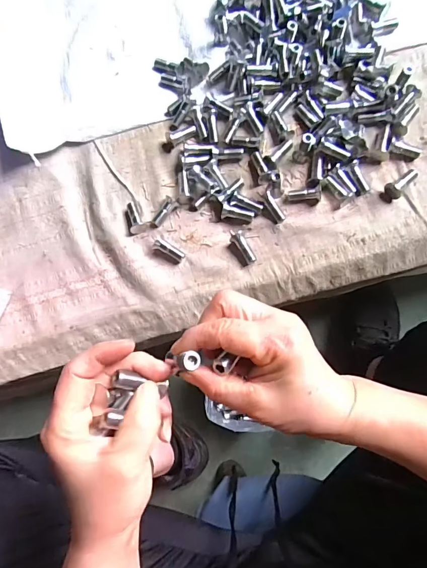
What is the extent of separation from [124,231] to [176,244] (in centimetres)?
6.4

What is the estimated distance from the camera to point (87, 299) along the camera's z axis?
0.438 meters

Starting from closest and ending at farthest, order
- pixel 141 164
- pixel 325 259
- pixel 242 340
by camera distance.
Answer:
pixel 242 340
pixel 325 259
pixel 141 164

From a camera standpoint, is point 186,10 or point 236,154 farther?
point 186,10

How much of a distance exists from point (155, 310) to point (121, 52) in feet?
1.066

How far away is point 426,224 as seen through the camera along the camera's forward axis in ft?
1.347

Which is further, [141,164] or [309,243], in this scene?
[141,164]

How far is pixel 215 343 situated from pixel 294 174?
270 mm

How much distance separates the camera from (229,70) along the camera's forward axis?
0.448 m

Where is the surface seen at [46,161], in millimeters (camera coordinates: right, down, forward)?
(-205, -150, 473)

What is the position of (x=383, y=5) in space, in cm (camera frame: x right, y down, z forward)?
(19.6, -32.1, 44.4)

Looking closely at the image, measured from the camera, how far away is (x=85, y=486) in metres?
0.221

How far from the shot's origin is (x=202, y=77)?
0.465 metres

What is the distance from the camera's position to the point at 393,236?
41.1 centimetres

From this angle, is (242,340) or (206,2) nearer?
(242,340)

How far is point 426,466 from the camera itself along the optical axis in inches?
9.60

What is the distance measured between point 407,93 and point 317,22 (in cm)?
13.1

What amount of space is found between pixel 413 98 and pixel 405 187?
0.102 meters

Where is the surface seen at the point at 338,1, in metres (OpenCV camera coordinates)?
(0.145, -0.328, 0.448)

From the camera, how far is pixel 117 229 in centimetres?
44.4

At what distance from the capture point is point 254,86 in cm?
44.6

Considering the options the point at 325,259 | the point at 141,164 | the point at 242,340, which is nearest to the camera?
the point at 242,340

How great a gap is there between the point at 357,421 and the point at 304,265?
0.672 ft
